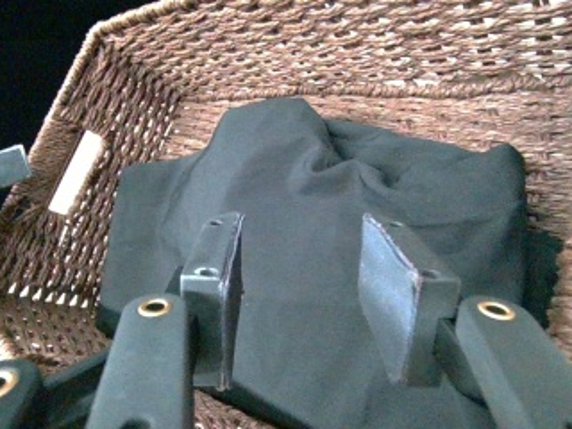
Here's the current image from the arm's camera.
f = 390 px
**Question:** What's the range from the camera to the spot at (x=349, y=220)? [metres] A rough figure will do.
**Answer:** Roughly 0.21 m

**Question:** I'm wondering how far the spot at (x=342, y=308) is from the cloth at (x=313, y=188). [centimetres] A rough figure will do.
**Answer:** Roughly 7 cm

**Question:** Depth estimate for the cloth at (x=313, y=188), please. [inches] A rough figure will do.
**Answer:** Roughly 9 in

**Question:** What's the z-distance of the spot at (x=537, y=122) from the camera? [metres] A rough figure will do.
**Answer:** Roughly 0.22 m

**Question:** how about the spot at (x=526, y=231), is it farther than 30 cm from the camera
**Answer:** No

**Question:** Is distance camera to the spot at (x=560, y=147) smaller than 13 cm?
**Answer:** No

